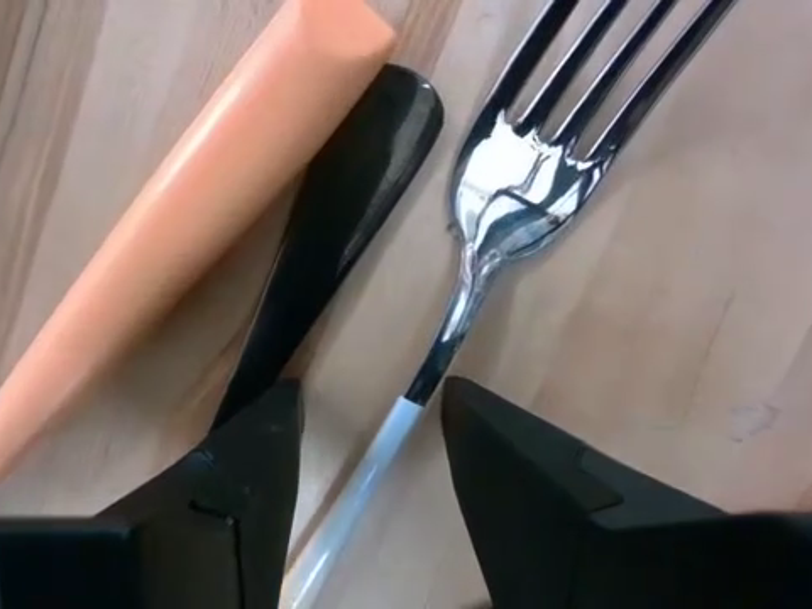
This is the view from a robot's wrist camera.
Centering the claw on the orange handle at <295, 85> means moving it 1 inch left and 2 inches up.
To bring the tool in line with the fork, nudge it right.
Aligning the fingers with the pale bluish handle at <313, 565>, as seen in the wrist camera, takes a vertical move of 1 inch down.
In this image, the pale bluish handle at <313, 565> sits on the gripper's left.
